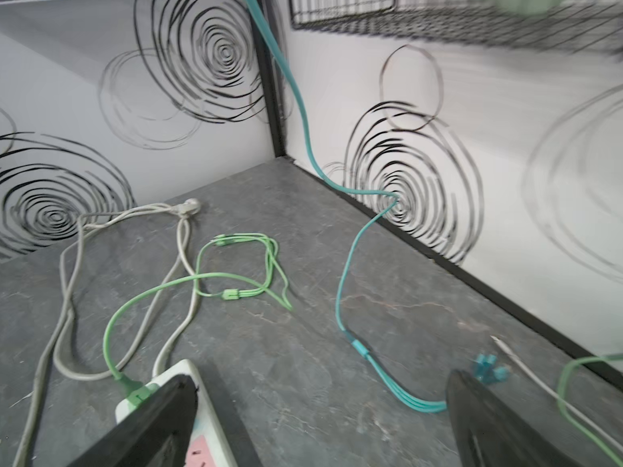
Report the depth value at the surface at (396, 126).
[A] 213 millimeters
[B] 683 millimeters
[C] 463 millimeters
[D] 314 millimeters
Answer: C
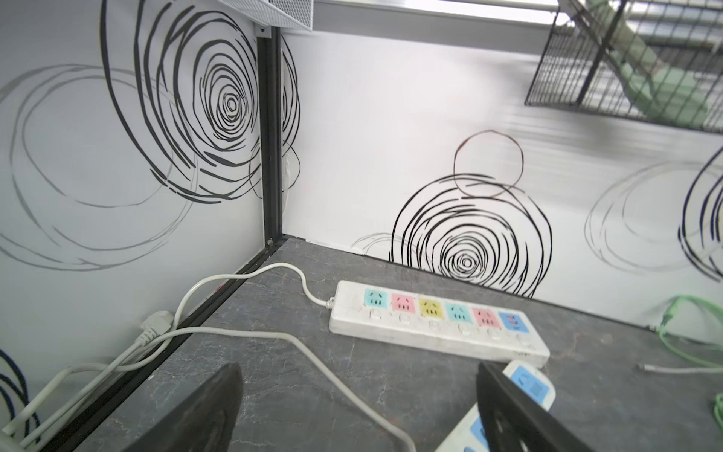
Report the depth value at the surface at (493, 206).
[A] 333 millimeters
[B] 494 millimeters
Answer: B
